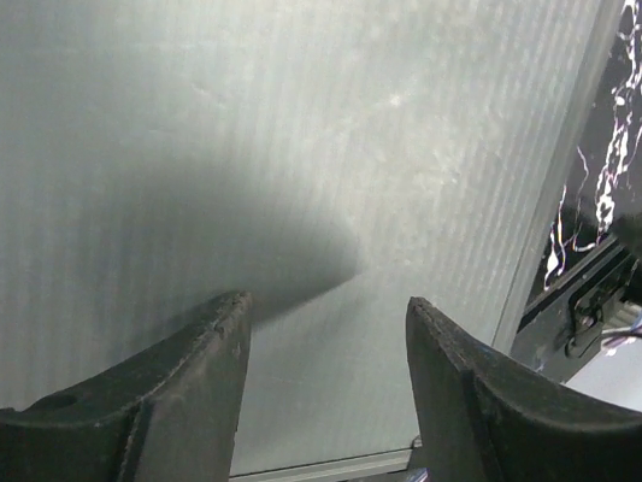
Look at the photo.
I'd like the distance from the camera to the point at column 440, row 344. A rough figure will do. -> 4 in
Estimate how far from the lens the point at column 184, row 233 is. A rough figure will do. -> 5 in
Which is nearest the camera out of the point at column 511, row 62 and the point at column 221, row 109? -> The point at column 221, row 109
what is distance of the point at column 271, row 415 to the camera
A rough figure will do. -> 7 in
If you measured straight from the point at column 271, row 415 to the point at column 184, row 233 with a ruler, what would you get? A rough figure will do. -> 3 in
Depth estimate for the point at column 129, row 244, please. A rough figure will do. -> 5 in
I want to know how far the point at column 383, row 105 is from the camera. A rough figure will do. -> 6 in
